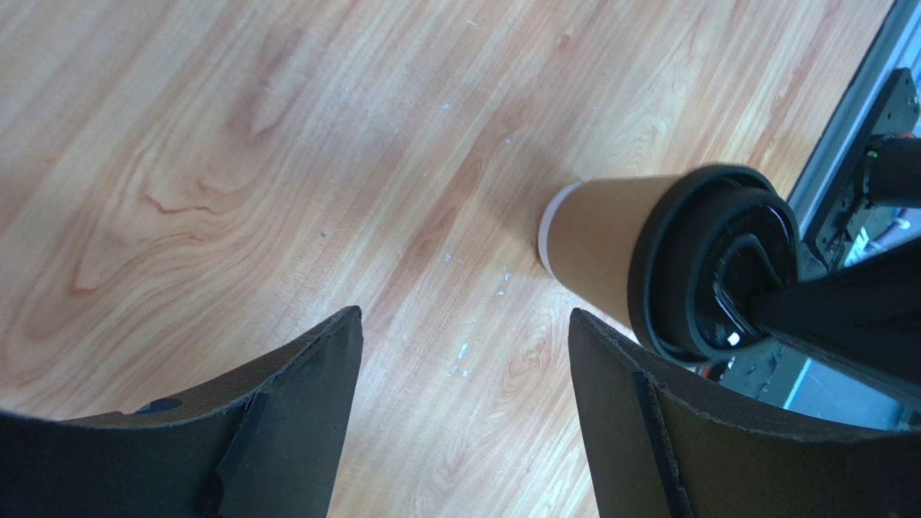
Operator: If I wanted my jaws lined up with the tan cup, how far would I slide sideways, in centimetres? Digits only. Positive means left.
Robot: -6.0
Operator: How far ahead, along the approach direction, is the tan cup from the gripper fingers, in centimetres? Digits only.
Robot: 7.7
